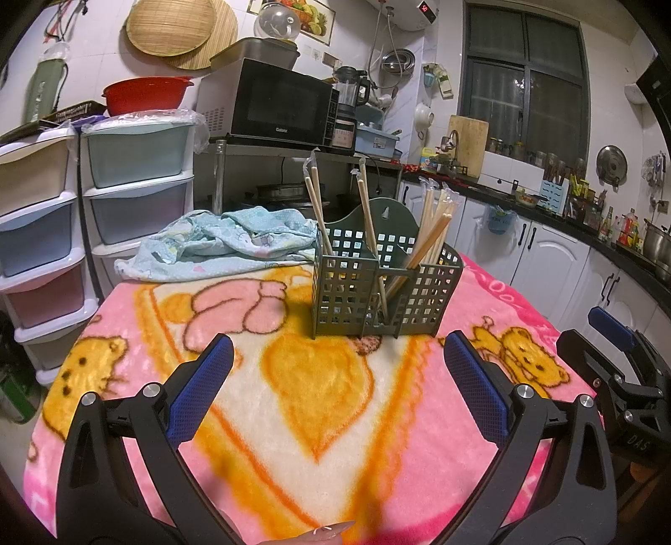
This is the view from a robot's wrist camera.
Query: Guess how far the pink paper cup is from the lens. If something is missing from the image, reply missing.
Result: missing
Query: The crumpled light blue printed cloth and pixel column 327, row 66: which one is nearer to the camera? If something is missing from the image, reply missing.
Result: The crumpled light blue printed cloth
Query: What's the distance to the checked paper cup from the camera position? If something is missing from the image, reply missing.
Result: missing
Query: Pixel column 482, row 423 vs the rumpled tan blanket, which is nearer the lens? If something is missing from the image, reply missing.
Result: missing
